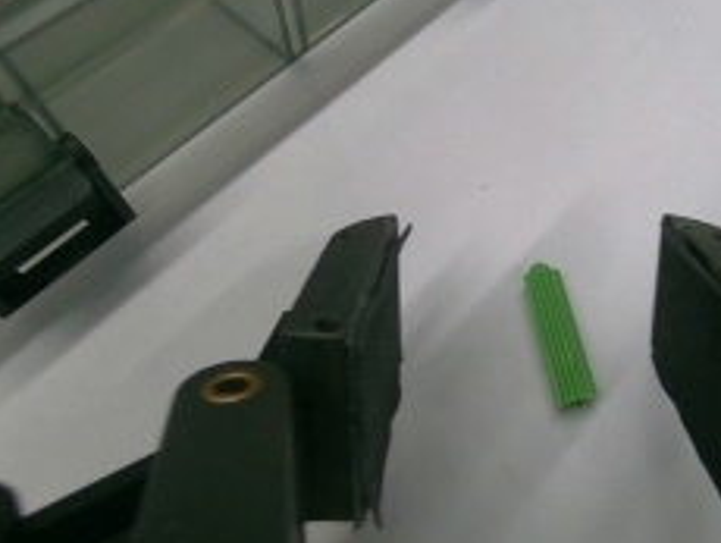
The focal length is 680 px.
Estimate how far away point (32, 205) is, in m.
0.10
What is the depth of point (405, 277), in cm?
12.5
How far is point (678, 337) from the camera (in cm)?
8.9
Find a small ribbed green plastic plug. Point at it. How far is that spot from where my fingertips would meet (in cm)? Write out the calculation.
Where the fingertips would meet: pixel (516, 277), depth ≈ 11.4 cm
Small ribbed green plastic plug: pixel (559, 334), depth ≈ 11.8 cm
Forward = object depth − fingertip depth = 11.8 − 11.4 = 0.4 cm
Right of the fingertips ≈ 0.8 cm
Down from the fingertips ≈ 1.0 cm
Distance = √(forward² + right² + down²) = √(0.4² + 0.8² + 1.0²) = 1.3 cm
